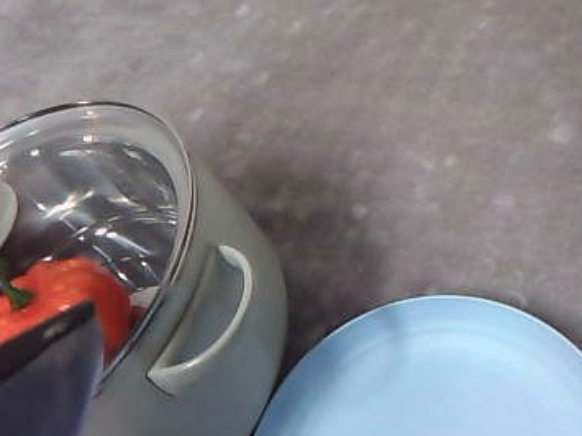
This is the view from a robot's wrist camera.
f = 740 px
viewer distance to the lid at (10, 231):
365 mm
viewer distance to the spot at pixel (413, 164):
520 mm
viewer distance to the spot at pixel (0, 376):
83 mm
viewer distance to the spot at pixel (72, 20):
864 mm
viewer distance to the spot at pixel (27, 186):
482 mm
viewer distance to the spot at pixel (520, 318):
391 mm
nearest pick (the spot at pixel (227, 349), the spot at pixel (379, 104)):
the spot at pixel (227, 349)
